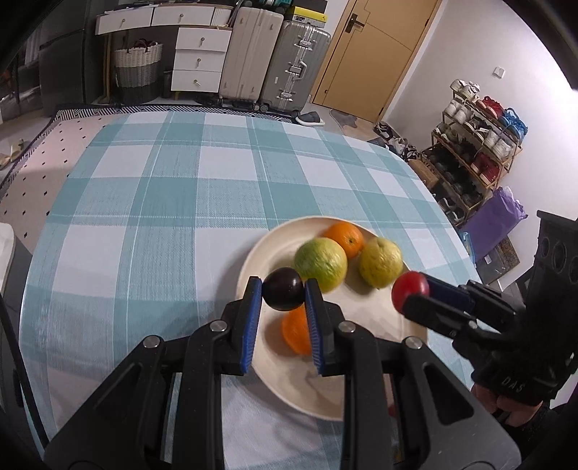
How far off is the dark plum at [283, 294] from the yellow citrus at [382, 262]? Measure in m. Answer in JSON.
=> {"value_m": 0.118}
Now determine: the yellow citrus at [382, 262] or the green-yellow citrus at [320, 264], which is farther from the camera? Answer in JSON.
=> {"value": "yellow citrus"}
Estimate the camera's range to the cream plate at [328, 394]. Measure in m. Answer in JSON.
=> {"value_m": 0.137}
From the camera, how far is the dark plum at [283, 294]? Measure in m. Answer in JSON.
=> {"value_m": 0.120}
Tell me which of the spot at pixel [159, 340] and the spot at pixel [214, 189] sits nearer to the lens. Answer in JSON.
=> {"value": "spot at pixel [159, 340]"}
